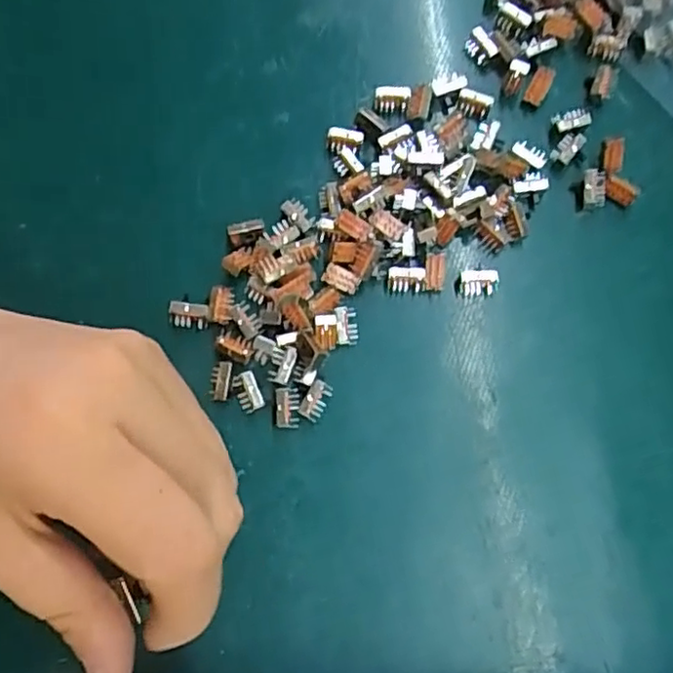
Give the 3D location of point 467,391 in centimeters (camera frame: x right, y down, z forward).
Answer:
(4.7, 2.0, 23.5)

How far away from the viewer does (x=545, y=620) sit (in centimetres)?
21.7

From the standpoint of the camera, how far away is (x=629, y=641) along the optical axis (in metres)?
0.21

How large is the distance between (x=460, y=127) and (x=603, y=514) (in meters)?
0.15

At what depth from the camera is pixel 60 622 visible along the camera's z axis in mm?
159

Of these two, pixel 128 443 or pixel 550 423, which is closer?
pixel 128 443

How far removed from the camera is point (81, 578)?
162 mm

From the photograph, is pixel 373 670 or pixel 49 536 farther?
pixel 373 670

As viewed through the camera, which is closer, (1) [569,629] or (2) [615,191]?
(1) [569,629]

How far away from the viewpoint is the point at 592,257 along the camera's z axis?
24.5 cm

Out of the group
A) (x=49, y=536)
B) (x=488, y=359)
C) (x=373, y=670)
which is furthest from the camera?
(x=488, y=359)

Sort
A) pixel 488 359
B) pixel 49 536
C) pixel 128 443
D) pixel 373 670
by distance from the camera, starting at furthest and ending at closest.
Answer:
pixel 488 359, pixel 373 670, pixel 49 536, pixel 128 443

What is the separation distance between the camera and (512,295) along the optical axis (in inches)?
9.44

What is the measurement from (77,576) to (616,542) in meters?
0.17

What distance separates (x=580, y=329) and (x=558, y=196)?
0.05 m

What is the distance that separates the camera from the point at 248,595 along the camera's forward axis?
0.22m

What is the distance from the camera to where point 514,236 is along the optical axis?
239mm

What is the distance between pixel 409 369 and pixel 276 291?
0.180ft

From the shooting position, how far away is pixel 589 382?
235 millimetres

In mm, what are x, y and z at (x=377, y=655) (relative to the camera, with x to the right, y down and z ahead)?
(13, 103, 214)

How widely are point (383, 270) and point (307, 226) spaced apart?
0.03 meters

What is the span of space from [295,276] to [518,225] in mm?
82

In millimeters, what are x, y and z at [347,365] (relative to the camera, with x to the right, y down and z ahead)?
(4, 10, 236)
